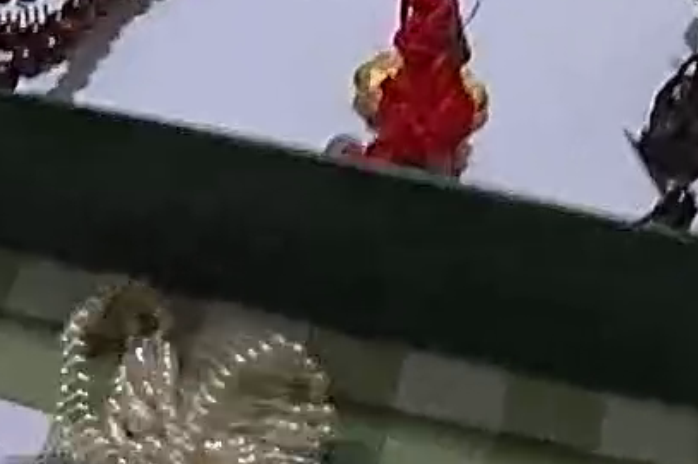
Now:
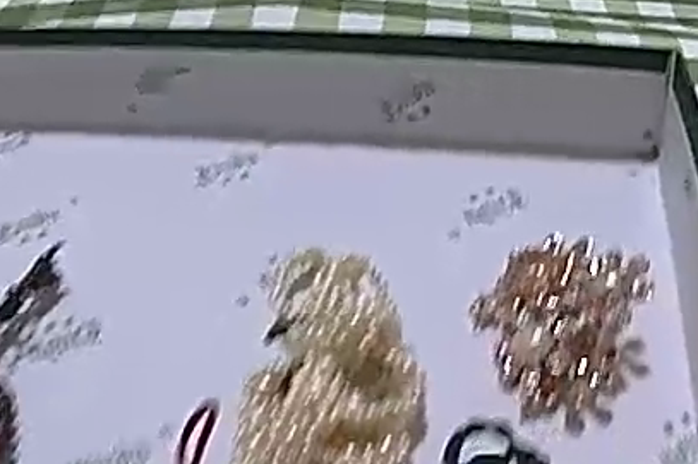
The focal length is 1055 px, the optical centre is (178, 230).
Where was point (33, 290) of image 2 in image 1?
out of view
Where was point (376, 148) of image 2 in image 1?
out of view
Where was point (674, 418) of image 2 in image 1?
out of view
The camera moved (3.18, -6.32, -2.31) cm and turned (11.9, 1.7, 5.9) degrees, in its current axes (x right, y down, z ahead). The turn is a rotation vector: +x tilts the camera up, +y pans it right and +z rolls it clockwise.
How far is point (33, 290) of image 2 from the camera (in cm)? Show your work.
In image 1: out of view, so can't triangulate
Depth: about 26.8 cm
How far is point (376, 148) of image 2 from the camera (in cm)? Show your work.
In image 1: out of view, so can't triangulate
Depth: about 30.2 cm
